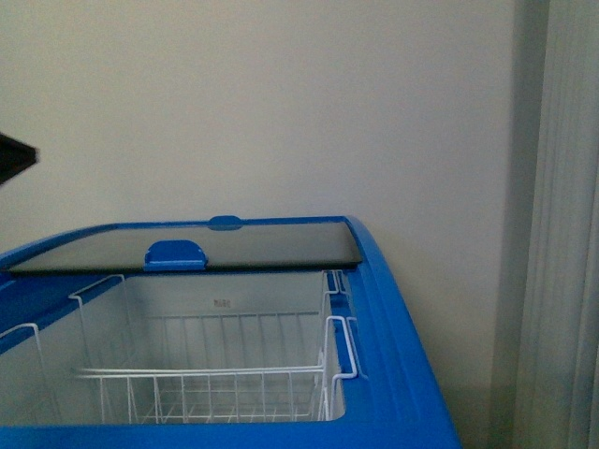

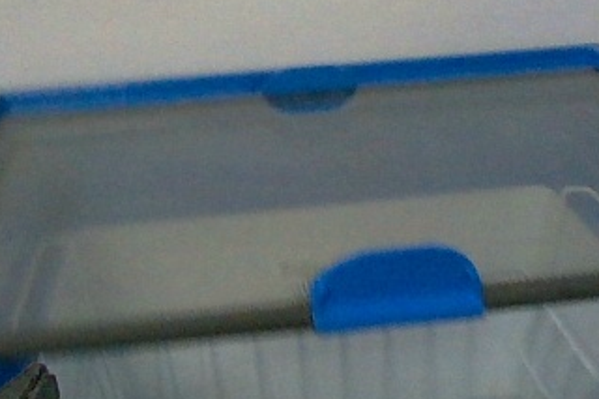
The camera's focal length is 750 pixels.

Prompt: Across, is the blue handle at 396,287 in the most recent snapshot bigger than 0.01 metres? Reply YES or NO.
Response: YES

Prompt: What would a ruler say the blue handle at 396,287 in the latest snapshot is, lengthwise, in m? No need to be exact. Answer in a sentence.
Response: The real-world length of the blue handle at 396,287 in the latest snapshot comes to approximately 0.08 metres.

